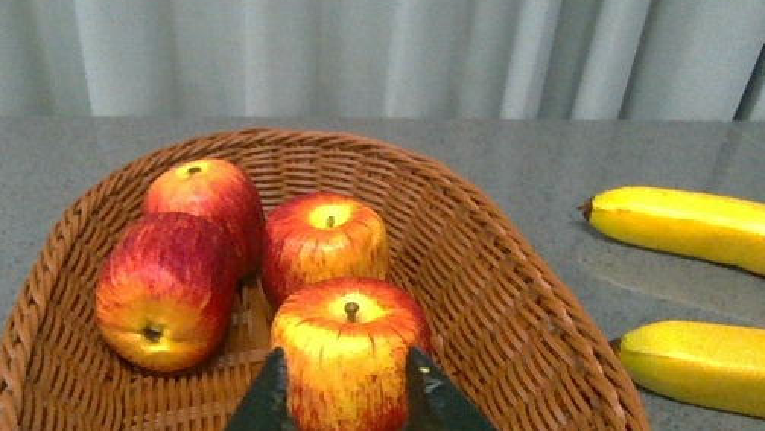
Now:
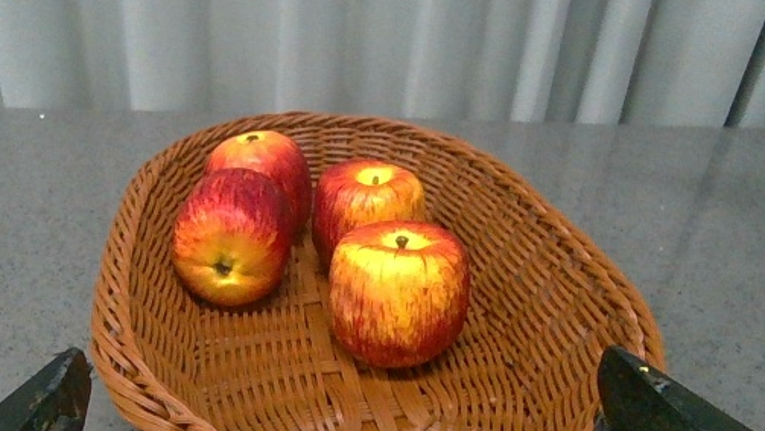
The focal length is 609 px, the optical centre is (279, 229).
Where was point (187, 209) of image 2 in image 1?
[109, 268]
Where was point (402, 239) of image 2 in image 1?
[351, 307]
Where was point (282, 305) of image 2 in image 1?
[226, 365]
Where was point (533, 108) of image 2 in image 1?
[525, 104]
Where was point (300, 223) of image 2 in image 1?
[249, 264]
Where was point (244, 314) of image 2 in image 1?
[181, 379]
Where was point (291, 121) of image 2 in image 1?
[248, 139]
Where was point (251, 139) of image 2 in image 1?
[192, 172]
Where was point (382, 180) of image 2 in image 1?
[338, 221]
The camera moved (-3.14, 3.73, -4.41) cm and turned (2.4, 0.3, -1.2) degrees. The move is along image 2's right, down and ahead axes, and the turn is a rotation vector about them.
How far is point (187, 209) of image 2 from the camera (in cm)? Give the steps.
In image 1: (109, 268)
Lens distortion: small
Without the rotation = (109, 268) rotated by (-2.4, -0.3, 1.2) degrees = (104, 290)
Shift in x = 104 - 187 = -83 px
Pixels from centre = 104 - 279 = -175 px
Depth = (focal length * move right - pixels from centre * move ahead) / shift = (609 * (-3.14) - (-175) * (-4.41)) / (-83) = (-1912.26 - 771.75) / (-83) = -2684.01 / (-83) = 32.3 cm
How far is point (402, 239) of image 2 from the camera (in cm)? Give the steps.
In image 1: (351, 307)
Lens distortion: small
Without the rotation = (351, 307) rotated by (-2.4, -0.3, 1.2) degrees = (346, 334)
Shift in y = 334 - 239 = 95 px
Pixels from centre = 334 - 229 = 105 px
Depth = (focal length * move down - pixels from centre * move ahead) / shift = (609 * 3.73 - 105 * (-4.41)) / 95 = (2271.57 - (-463.05)) / 95 = 2734.62 / 95 = 28.8 cm
